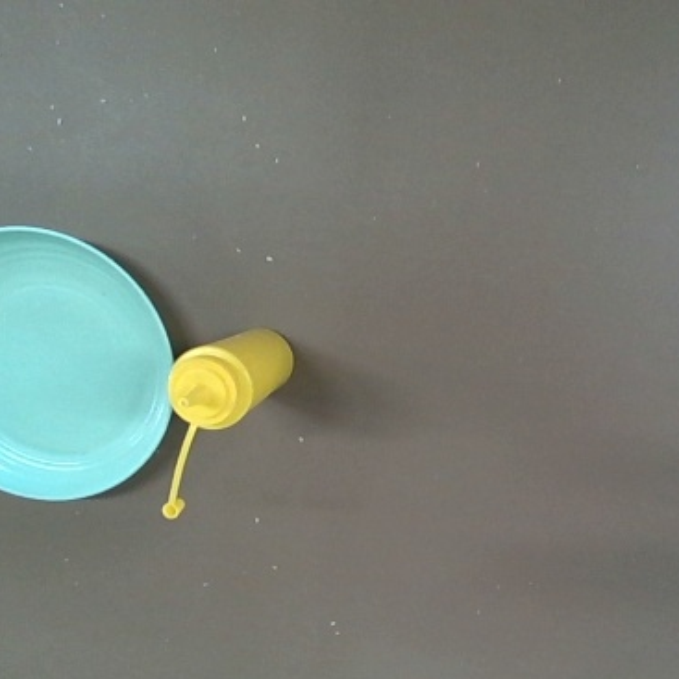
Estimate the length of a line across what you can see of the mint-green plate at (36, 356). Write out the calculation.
Physical span: about 19.7 cm
Edge pixels: (34, 228), (34, 496)
Apparent span = 496 - 228 = 268 px
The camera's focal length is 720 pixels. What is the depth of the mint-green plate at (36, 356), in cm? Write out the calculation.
Depth = focal length * physical span / apparent span = 720 * 19.7 / 268 = 52.9 cm
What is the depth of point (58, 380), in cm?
53.3
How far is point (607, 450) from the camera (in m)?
0.56
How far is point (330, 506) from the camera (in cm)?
56.6
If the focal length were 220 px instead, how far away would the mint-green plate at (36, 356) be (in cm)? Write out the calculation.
Depth = focal length * physical span / apparent span = 220 * 19.7 / 268 = 16.2 cm
